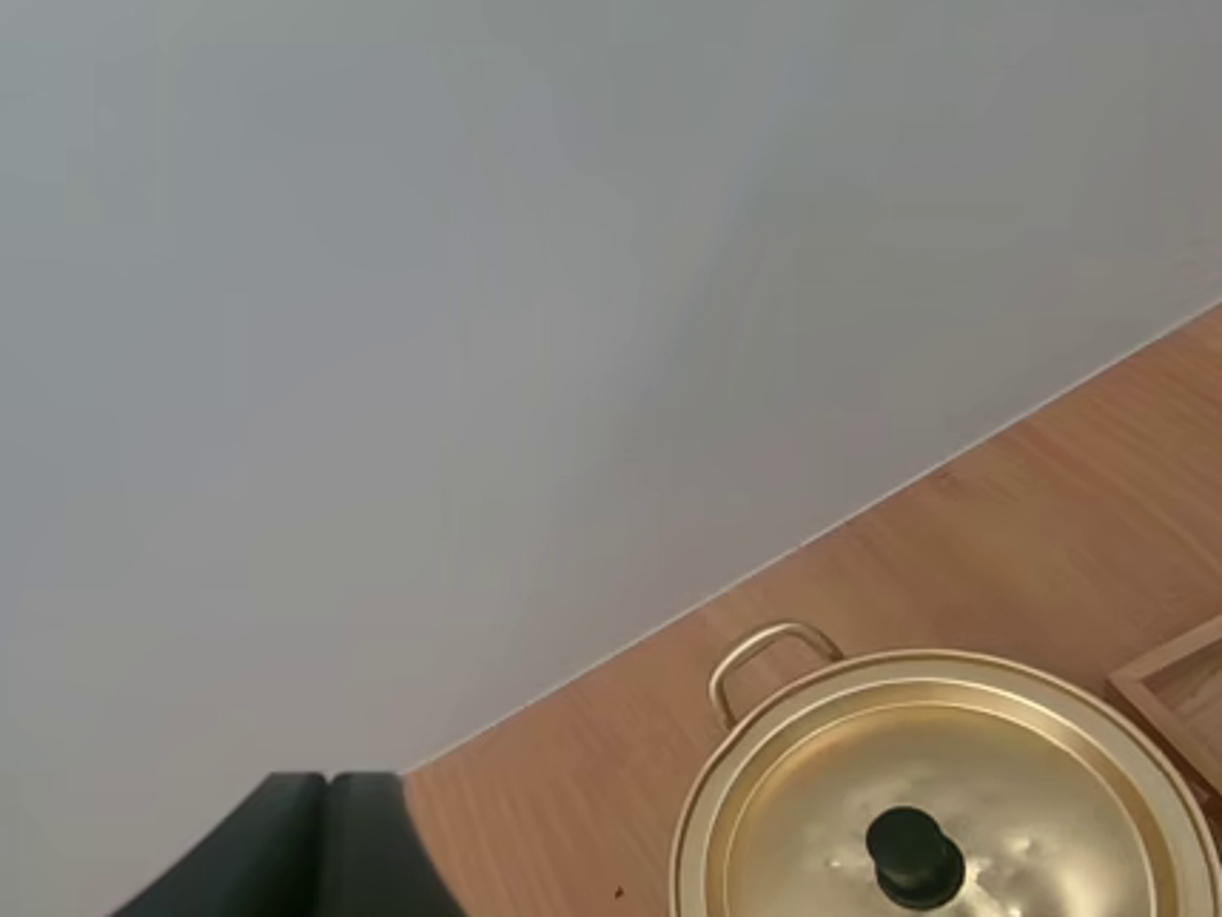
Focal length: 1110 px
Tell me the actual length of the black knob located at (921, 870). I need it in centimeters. around 3.4 cm
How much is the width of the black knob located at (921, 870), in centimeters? Probably around 2.4 cm.
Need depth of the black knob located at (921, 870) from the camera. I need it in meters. Around 0.342 m.
